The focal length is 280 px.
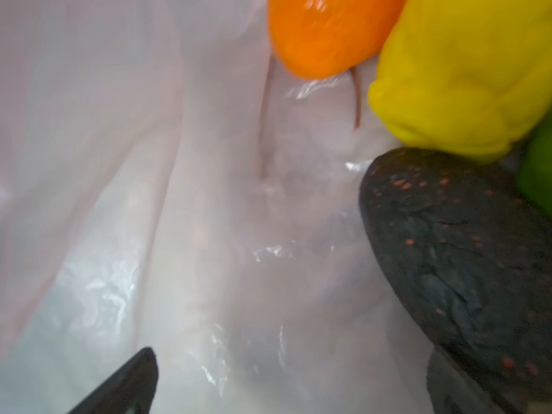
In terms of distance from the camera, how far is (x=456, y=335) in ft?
0.27

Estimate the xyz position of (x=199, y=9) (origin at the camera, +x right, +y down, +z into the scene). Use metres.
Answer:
(-0.050, -0.123, 0.185)

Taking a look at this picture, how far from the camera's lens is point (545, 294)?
0.07 metres

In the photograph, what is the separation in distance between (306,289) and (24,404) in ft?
0.70

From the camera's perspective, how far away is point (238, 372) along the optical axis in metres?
0.15

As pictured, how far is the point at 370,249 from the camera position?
0.449 feet

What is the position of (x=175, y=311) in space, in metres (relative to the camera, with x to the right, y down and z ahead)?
(-0.060, 0.059, 0.171)

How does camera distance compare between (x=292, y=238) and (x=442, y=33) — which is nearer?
(x=442, y=33)

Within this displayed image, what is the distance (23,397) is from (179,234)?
16.0 centimetres

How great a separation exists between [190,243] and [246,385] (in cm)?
8.0

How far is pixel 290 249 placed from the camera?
0.494ft

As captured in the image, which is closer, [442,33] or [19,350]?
[442,33]

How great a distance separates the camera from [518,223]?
0.08 metres

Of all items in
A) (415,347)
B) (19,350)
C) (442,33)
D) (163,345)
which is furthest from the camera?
(19,350)

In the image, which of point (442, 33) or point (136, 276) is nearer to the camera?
point (442, 33)

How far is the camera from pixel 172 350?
169 millimetres

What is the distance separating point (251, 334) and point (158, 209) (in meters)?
0.09

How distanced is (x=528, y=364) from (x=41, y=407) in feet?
0.89

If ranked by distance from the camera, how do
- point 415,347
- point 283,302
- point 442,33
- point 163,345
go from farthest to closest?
1. point 163,345
2. point 283,302
3. point 415,347
4. point 442,33

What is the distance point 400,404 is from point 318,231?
0.09 m

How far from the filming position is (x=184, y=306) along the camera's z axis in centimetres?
16.9

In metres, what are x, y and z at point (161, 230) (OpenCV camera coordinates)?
(-0.071, 0.014, 0.179)

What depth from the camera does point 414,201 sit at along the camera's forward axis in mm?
93
